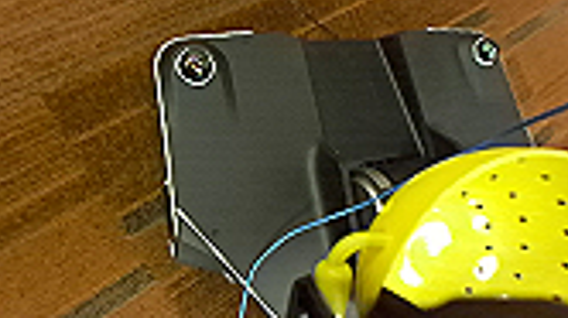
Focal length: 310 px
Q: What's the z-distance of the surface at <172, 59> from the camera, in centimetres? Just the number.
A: 42.3
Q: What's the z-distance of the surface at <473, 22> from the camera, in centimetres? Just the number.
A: 99.8
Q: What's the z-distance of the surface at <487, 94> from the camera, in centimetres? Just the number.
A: 58.7
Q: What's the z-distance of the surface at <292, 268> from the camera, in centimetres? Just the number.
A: 40.1
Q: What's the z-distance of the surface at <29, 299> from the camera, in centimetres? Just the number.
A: 61.0
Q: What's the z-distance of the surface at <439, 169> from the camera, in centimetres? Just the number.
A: 12.6
